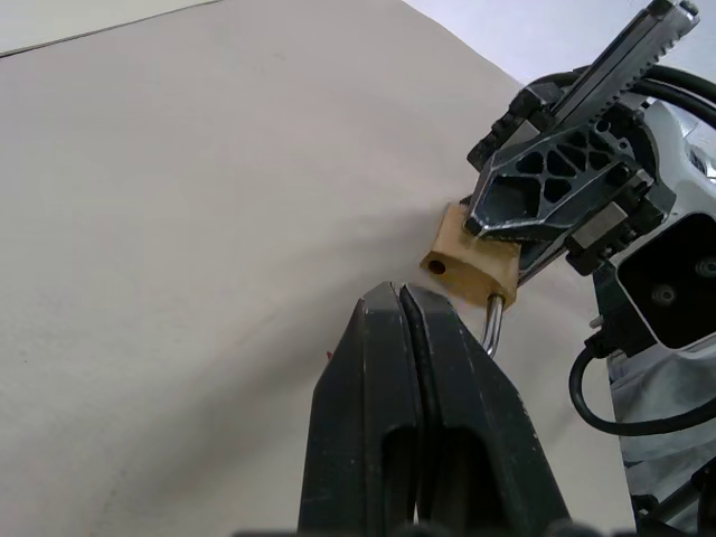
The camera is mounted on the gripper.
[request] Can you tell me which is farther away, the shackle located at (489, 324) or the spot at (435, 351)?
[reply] the shackle located at (489, 324)
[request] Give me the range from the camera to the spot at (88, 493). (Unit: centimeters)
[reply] around 13.0 centimeters
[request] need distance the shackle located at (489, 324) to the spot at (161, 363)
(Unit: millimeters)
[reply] around 119 millimeters
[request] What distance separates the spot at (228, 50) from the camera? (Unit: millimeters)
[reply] around 323 millimeters
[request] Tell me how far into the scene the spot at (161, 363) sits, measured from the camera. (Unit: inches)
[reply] around 6.4 inches
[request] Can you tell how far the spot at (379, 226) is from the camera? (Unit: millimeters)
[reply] around 269 millimeters
